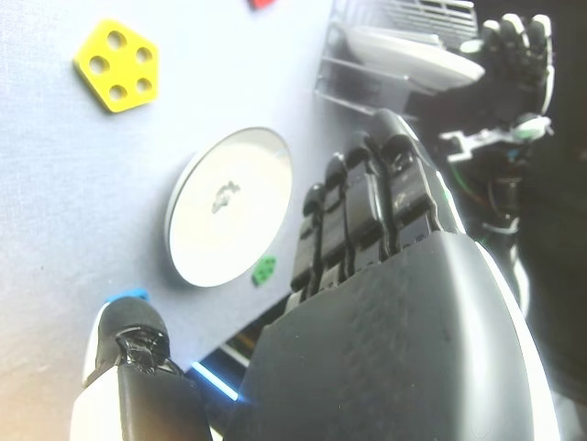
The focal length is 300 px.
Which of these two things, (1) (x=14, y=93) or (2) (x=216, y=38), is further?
(2) (x=216, y=38)

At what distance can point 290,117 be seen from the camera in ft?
1.282

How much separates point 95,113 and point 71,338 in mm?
180

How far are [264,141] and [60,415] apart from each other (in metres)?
0.318

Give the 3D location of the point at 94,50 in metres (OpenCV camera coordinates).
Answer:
(-0.141, -0.119, 0.189)

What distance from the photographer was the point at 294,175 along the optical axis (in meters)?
0.454

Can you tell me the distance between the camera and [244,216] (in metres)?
0.370

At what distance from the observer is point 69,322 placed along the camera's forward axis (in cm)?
23.8

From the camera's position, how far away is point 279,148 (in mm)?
341

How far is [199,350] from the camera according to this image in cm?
43.1

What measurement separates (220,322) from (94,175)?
0.286m

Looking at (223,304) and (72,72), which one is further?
(223,304)

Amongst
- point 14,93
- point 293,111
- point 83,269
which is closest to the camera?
point 14,93

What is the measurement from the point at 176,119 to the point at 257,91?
0.341ft

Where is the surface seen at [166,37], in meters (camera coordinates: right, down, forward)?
(-0.114, -0.152, 0.229)

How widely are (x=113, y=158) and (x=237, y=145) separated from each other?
0.113 meters

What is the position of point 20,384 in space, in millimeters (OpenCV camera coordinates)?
(-223, 113, 220)

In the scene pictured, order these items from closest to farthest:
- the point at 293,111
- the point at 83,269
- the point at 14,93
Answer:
the point at 14,93 < the point at 83,269 < the point at 293,111

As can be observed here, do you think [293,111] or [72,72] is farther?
[293,111]

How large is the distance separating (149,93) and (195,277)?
0.177 meters

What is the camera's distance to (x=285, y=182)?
38.0 cm

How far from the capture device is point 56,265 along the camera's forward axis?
0.713ft

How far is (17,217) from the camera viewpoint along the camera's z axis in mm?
189
